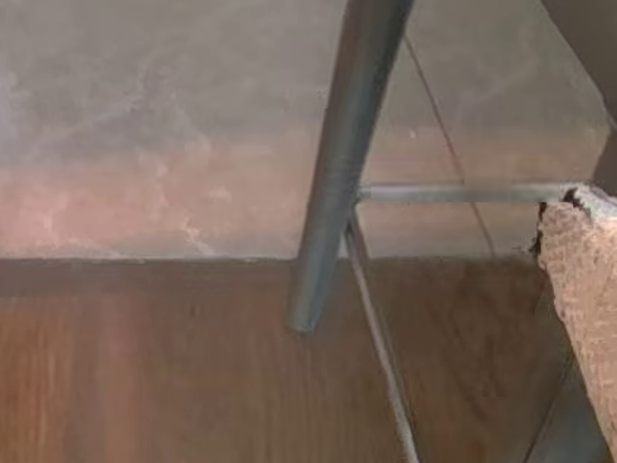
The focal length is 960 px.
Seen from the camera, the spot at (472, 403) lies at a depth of 95 cm.
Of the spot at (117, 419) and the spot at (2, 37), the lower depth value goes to the spot at (117, 419).
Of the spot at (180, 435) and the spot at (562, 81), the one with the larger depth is the spot at (562, 81).
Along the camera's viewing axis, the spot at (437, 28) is 142 cm out.
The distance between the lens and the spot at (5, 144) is 112 cm.
